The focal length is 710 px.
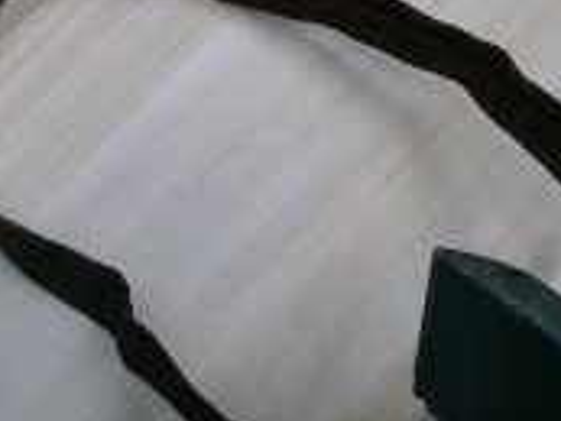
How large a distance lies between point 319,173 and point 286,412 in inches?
2.13

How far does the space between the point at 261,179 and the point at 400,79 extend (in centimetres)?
4.3

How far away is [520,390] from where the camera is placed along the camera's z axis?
0.278 ft

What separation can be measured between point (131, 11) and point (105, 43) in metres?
0.012

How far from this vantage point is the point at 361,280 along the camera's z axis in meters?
0.153

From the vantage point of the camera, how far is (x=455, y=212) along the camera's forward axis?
6.37 inches

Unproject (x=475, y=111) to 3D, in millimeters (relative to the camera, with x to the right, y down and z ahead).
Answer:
(43, -22, 174)

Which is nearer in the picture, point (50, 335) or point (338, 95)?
point (50, 335)

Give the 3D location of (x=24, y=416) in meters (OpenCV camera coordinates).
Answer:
(-0.051, 0.041, 0.131)

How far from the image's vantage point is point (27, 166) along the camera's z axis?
0.513 ft

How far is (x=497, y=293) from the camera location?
0.296 ft

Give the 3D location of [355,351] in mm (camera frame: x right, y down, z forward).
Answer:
(14, 28, 145)

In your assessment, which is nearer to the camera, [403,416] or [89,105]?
[403,416]

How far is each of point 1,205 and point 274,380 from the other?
7.1cm

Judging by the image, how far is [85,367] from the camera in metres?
0.137

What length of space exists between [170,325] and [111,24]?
81 millimetres

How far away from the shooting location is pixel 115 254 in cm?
14.9

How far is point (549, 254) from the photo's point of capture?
160 millimetres

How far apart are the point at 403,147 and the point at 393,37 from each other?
3.0 centimetres

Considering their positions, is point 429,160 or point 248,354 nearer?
point 248,354

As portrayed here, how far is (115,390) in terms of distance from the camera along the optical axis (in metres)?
0.136
